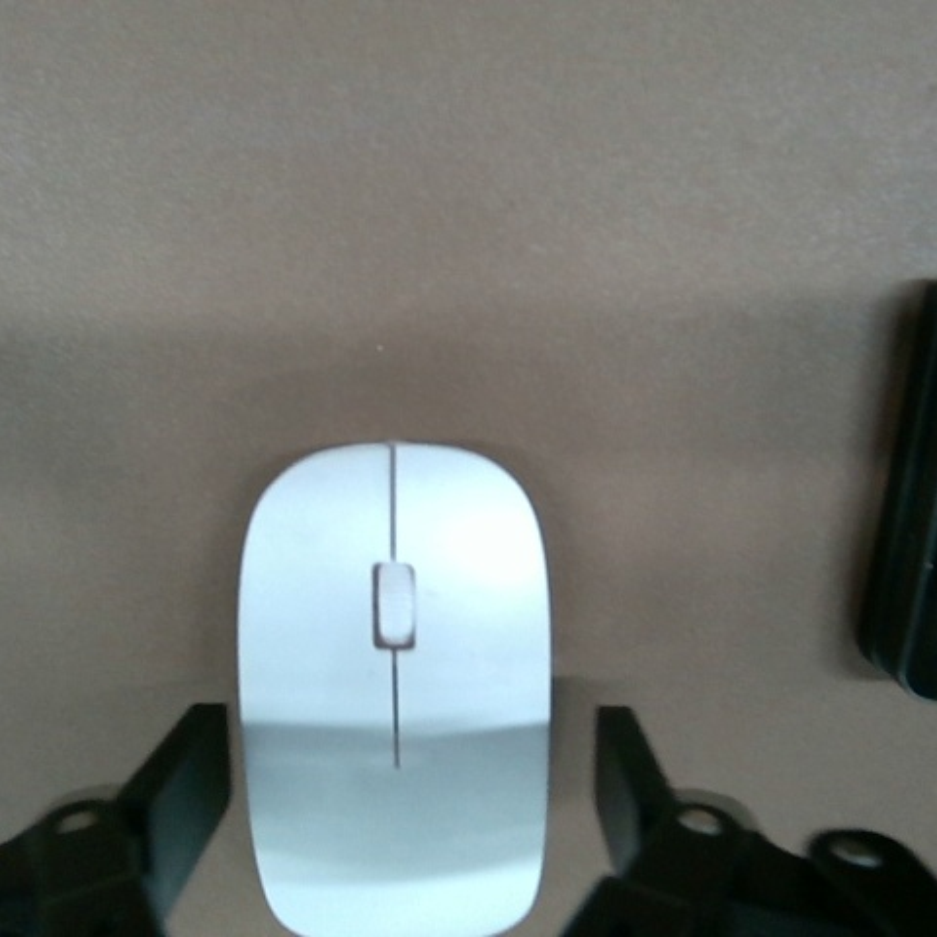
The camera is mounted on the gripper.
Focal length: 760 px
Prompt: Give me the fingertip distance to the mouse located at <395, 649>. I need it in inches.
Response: 1.9

